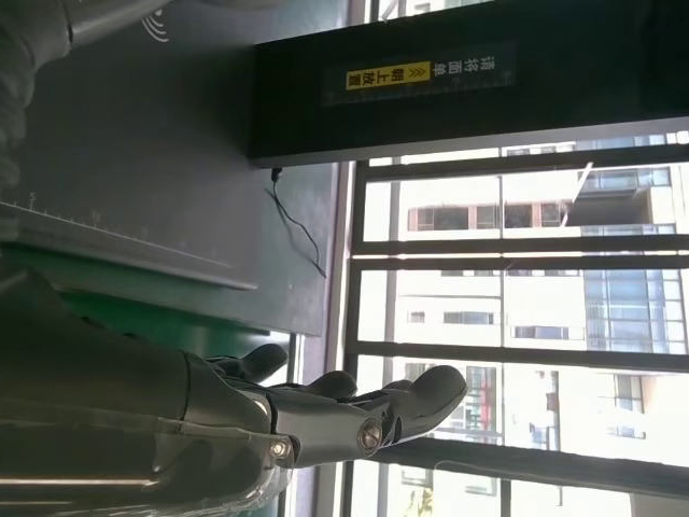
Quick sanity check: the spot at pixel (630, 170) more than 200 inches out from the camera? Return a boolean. false
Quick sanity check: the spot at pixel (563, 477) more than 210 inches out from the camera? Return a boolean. false
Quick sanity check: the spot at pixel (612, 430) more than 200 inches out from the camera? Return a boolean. false
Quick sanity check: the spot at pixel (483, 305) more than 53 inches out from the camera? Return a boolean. true
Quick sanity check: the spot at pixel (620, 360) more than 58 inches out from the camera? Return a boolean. true
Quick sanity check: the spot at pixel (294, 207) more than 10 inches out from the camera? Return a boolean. true
